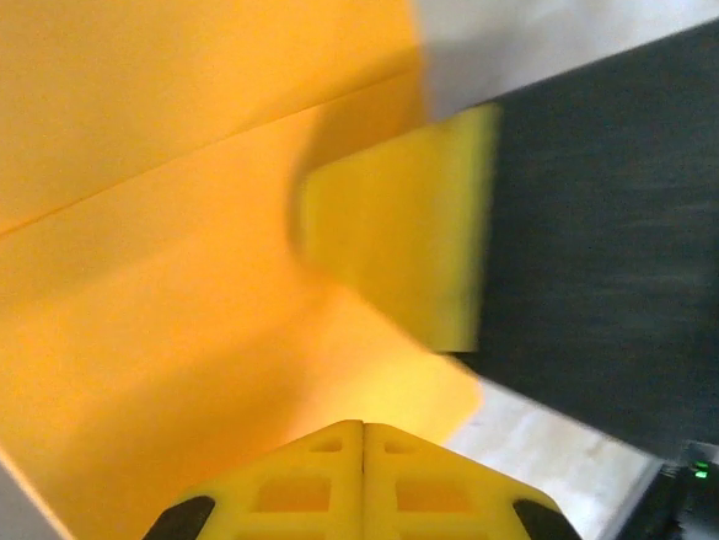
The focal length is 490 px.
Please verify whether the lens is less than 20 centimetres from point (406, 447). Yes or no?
yes
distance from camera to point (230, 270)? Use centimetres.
Point (230, 270) sits about 8.5 centimetres away.
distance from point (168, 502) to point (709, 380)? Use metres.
Around 0.090 metres, point to point.
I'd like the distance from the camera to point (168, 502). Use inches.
I'd say 3.4 inches.
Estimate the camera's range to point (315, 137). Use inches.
Depth: 3.6 inches.
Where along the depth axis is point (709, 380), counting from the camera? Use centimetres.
About 6.8 centimetres from the camera.
